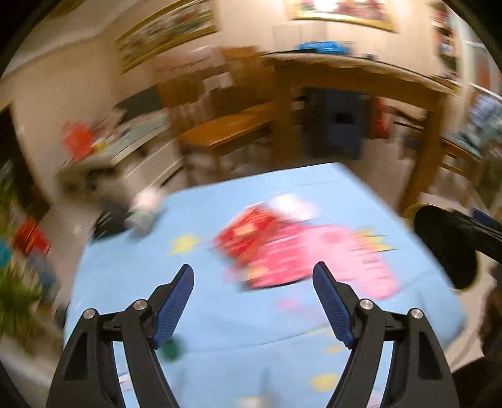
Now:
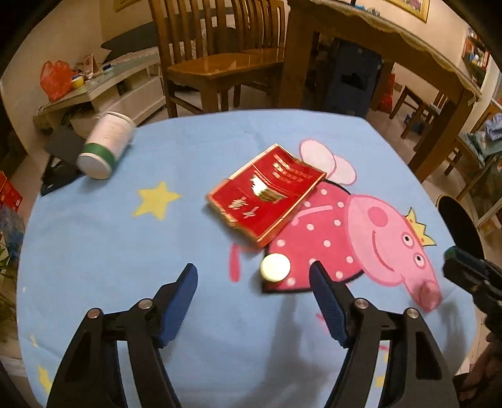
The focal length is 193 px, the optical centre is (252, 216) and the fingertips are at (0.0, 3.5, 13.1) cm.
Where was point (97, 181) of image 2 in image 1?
[139, 235]
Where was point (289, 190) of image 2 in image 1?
[266, 228]
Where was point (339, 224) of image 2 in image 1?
[302, 245]
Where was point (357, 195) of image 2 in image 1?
[319, 225]
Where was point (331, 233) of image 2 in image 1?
[296, 251]
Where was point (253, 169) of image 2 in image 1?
[244, 218]
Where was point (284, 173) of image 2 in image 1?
[265, 218]
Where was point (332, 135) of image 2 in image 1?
[305, 185]
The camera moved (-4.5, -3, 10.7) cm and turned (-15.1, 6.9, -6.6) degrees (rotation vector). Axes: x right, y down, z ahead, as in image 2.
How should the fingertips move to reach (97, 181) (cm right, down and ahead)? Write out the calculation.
Match in image 1: (139, 235)
Lens distortion: too large to triangulate
Depth by eye ≈ 19.2 cm
Right of the camera ≈ -20.7 cm
Down from the camera ≈ -4.7 cm
Offset = (right, down, depth) - fingertips = (-20.7, -4.7, 19.2) - (0.0, 3.5, 13.1) = (-20.7, -8.2, 6.1) cm
Between the fingers? no
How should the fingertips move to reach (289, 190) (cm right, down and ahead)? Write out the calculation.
Match in image 1: (266, 228)
Lens distortion: small
Without the rotation = (266, 228) rotated by (15.1, -6.9, 6.6) degrees = (244, 177)
Disparity in x = 244 - 289 = -45 px
Pixels from centre = 244 - 252 = -8 px
Depth = (focal length * move right - pixels from centre * move ahead) / disparity = (193 * (-4.5) - (-8) * 10.7) / (-45) = (-868.5 - (-85.6)) / (-45) = -782.9 / (-45) = 17.4 cm
Right of the camera = (x - centre x) * depth / focal length = (289 - 252) * 17.4 / 193 = 3.3 cm
Down from the camera = (y - centre y) * depth / focal length = (190 - 216) * 17.4 / 193 = -2.3 cm
Offset = (right, down, depth) - fingertips = (3.3, -2.3, 17.4) - (0.0, 3.5, 13.1) = (3.3, -5.8, 4.3) cm
Between the fingers? no
